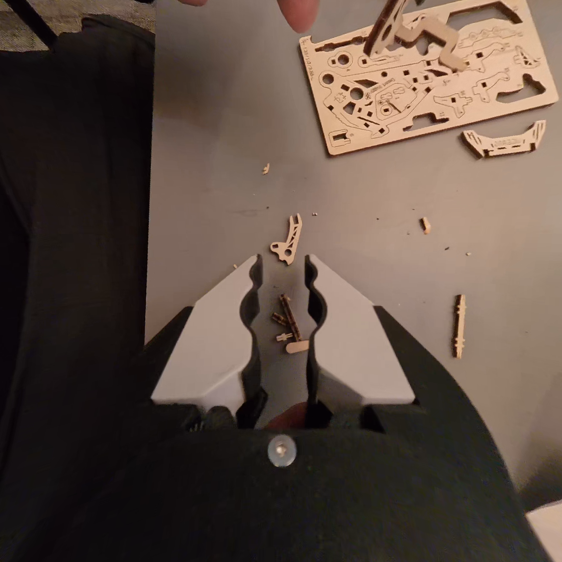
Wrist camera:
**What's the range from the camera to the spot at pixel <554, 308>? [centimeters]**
16 centimeters.

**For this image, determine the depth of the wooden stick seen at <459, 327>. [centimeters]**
16 centimeters.

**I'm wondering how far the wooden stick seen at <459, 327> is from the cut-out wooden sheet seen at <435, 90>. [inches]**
7 inches.

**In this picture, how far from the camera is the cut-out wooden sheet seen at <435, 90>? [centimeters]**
17 centimeters.

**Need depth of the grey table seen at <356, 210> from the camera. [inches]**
7 inches.

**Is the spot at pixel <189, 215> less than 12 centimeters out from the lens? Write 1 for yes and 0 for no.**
0

